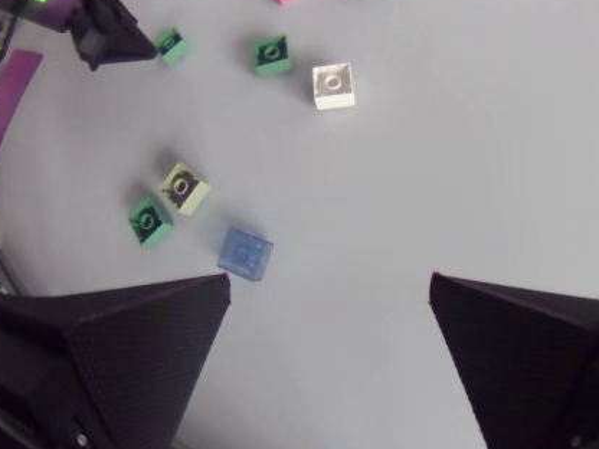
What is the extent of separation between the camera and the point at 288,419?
0.769 ft

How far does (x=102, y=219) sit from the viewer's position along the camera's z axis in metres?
0.30

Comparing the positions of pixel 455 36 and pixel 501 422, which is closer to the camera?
pixel 501 422

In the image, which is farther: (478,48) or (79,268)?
(79,268)

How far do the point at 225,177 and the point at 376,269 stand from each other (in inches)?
5.76

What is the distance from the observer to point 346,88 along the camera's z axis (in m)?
0.24

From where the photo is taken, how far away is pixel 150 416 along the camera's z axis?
6.5cm

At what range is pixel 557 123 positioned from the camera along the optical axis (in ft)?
0.71

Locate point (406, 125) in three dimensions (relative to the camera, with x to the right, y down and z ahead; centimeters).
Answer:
(8.6, -8.0, 24.7)

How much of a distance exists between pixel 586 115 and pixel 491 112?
0.364ft

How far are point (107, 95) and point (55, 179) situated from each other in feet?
0.42

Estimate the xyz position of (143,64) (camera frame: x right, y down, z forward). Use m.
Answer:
(-0.193, -0.185, 0.326)

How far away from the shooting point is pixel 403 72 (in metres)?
0.25

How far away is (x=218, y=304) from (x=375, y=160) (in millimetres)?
183

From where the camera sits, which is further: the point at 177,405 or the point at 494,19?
the point at 494,19

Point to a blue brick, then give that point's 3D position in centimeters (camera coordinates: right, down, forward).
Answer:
[246,252], at (-3.9, 2.1, 23.8)

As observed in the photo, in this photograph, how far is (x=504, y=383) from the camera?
0.06m

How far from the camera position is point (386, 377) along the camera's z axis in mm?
224
